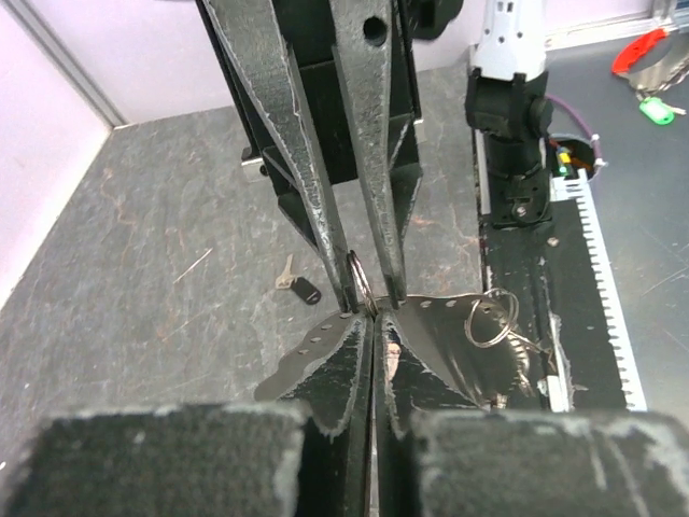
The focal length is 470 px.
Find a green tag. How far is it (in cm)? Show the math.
Pixel: (652, 107)
Edges: (644, 99), (671, 122)
Span in pixels = √((671 − 644)² + (122 − 99)²) = 35 px
Physical span ≈ 4.7 cm
Distance from the camera = focal length × physical span / span in pixels = 470 × 4.7 / 35 = 63.1 cm
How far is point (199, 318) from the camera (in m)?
0.58
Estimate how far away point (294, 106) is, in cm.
13.9
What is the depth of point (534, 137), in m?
0.52
